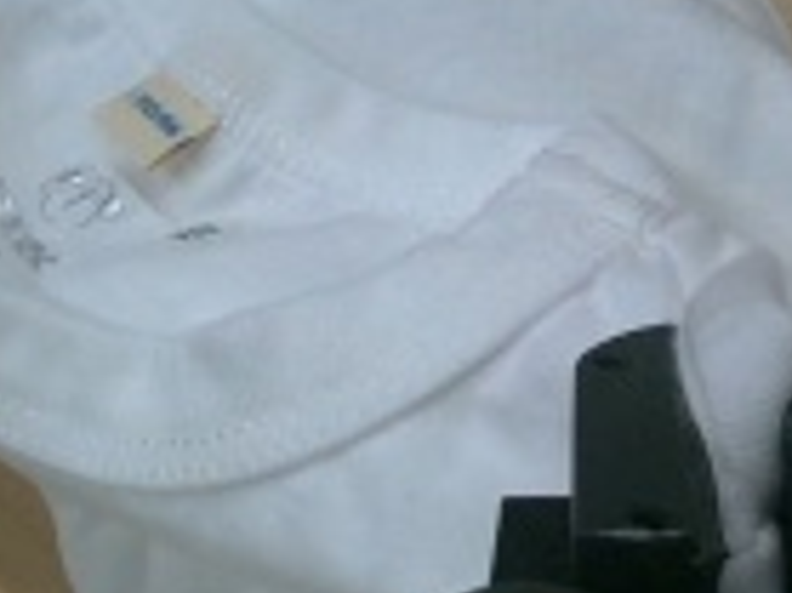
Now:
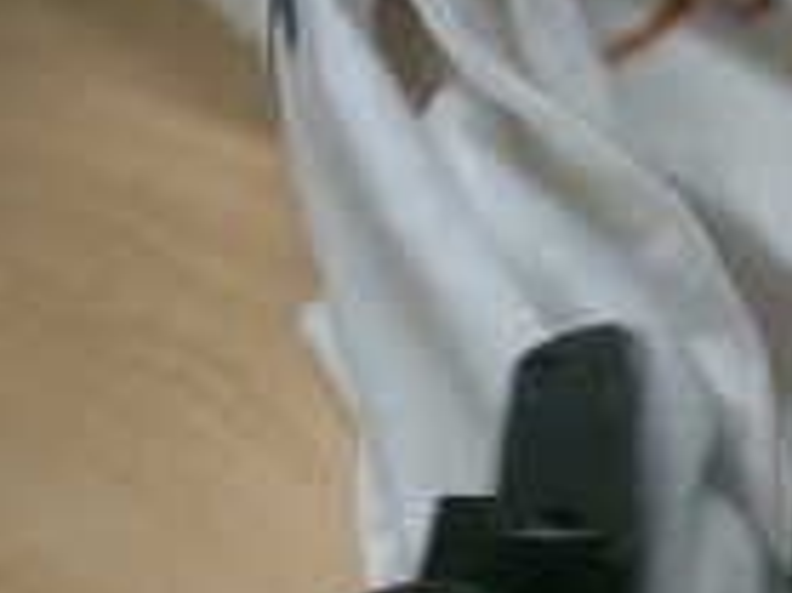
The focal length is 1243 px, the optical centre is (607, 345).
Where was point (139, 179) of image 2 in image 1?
hidden
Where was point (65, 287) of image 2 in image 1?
hidden
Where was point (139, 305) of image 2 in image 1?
hidden
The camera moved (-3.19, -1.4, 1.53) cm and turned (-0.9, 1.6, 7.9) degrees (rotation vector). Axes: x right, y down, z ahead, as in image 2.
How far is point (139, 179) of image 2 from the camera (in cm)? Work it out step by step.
Match in image 1: hidden, so can't triangulate
Depth ≈ 23.0 cm
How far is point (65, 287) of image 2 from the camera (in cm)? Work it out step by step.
Match in image 1: hidden, so can't triangulate
Depth ≈ 21.8 cm
